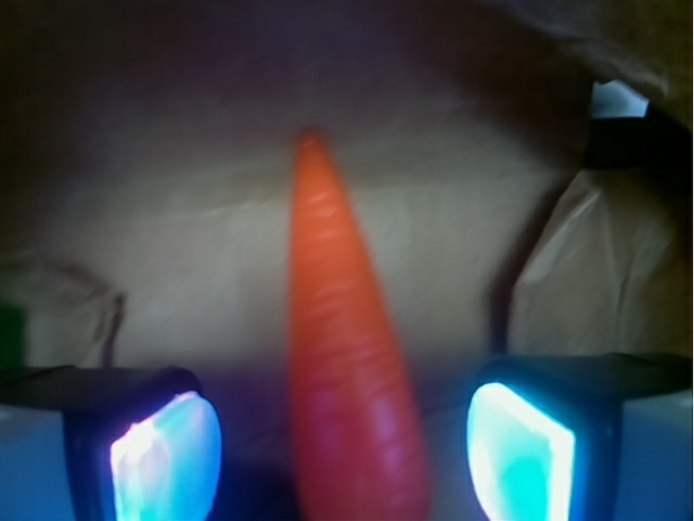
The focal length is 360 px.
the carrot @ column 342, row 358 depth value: 7.2 centimetres
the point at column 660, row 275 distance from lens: 10.2 centimetres
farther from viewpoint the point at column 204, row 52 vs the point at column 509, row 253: The point at column 509, row 253
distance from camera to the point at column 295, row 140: 9.2 centimetres
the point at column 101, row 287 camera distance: 8.5 centimetres
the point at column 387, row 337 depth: 7.6 centimetres
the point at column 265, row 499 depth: 8.9 centimetres
